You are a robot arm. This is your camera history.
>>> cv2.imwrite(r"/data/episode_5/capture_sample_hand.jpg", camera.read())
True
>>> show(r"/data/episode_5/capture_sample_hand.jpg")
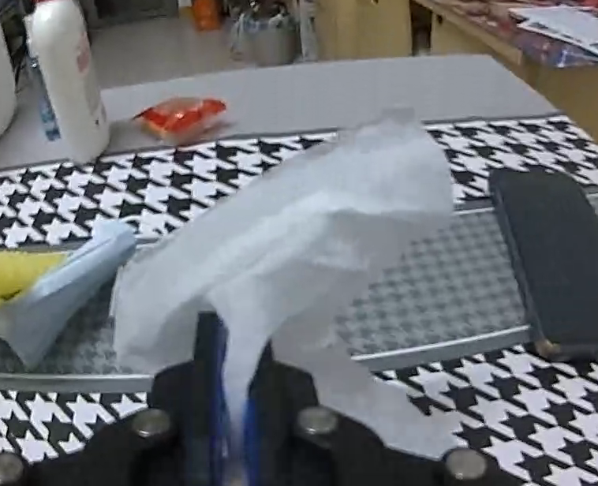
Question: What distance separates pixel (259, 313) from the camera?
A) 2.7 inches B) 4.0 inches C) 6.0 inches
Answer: B

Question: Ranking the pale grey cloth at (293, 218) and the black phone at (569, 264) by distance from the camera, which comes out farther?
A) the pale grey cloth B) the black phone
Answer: B

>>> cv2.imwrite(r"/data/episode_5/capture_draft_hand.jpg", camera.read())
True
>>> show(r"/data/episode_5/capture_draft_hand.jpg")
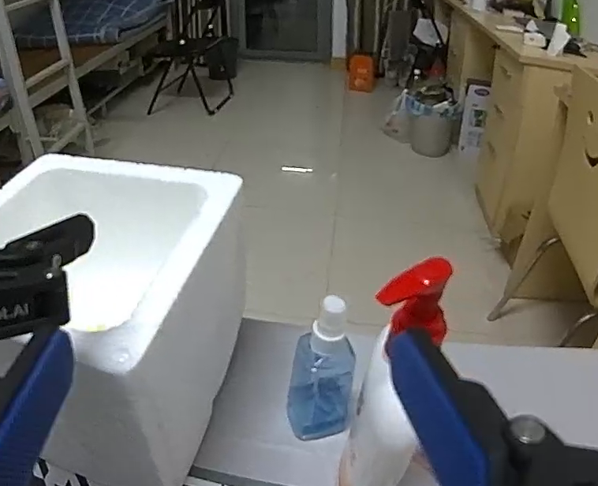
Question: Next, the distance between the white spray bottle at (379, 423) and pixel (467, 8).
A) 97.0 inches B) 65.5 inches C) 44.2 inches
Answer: A

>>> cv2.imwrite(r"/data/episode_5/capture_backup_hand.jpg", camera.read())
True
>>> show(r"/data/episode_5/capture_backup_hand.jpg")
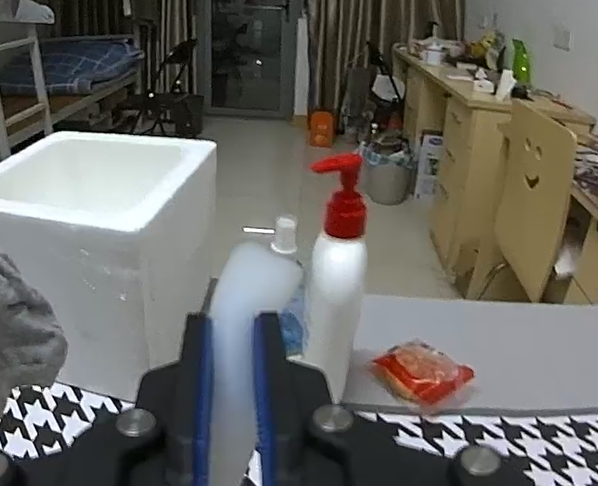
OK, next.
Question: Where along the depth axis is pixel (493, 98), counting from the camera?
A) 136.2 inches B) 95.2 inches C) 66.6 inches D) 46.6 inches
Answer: C

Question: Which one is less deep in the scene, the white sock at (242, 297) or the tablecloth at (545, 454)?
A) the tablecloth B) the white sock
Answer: B

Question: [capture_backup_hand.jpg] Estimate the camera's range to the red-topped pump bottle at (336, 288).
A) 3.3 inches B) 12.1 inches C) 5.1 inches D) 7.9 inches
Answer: B

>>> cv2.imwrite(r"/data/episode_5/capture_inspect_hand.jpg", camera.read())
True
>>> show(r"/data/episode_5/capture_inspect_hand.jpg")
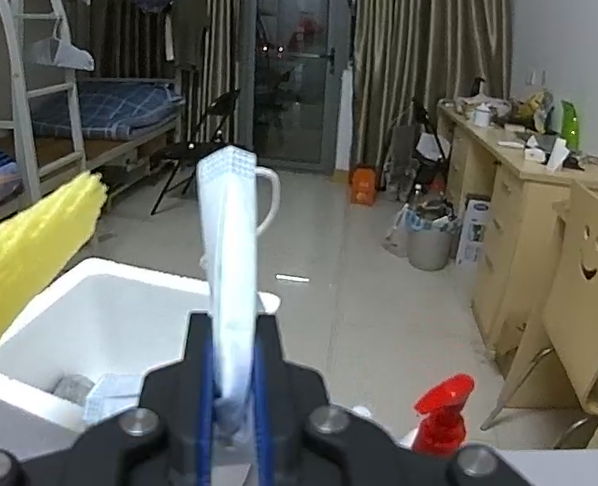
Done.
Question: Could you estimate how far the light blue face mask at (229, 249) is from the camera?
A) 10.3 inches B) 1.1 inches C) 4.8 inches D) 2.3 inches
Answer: C

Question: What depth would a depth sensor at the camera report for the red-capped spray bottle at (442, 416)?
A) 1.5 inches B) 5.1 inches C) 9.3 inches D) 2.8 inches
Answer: C

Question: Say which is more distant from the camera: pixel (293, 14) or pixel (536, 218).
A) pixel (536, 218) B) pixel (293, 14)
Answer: B

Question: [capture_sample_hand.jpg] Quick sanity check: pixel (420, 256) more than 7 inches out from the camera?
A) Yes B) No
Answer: A

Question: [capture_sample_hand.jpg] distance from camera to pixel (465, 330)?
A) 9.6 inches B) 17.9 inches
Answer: A

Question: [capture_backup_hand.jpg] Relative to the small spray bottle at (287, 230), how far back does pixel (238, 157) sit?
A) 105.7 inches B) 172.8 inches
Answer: A

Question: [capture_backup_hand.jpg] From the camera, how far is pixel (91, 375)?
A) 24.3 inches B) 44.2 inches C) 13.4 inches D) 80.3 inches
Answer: C

